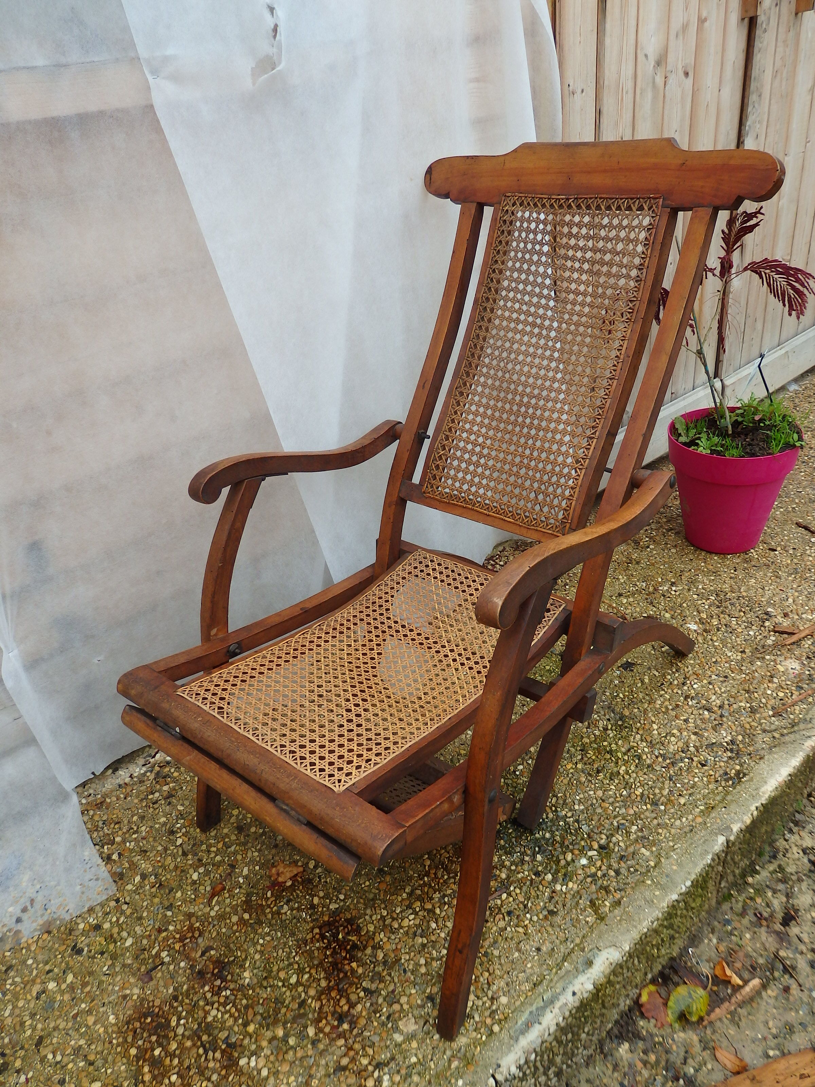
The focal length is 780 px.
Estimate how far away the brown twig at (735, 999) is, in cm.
115.8
